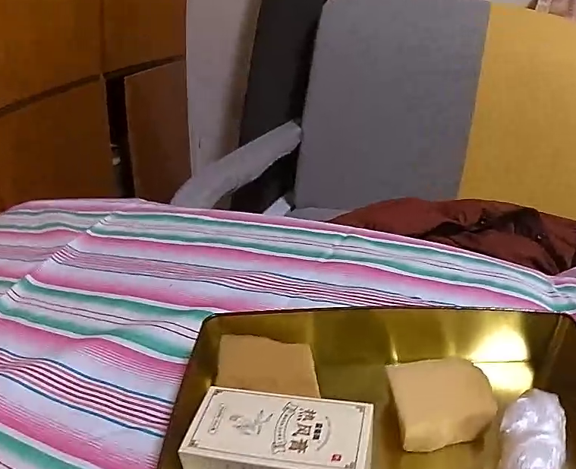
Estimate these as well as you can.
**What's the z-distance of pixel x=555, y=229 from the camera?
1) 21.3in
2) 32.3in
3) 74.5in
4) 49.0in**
2

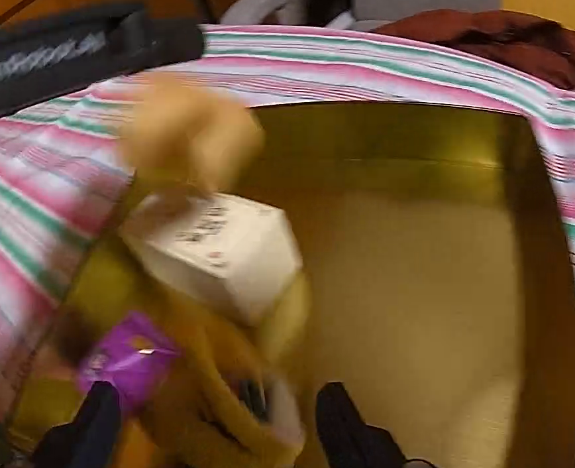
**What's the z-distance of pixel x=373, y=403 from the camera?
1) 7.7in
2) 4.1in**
1

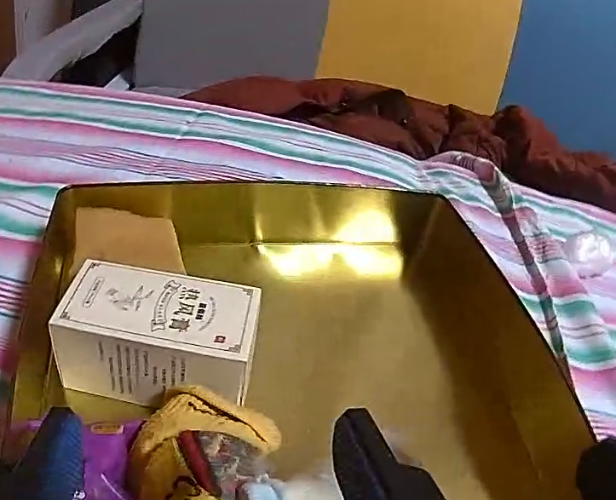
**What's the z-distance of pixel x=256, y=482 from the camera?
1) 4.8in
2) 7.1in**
2

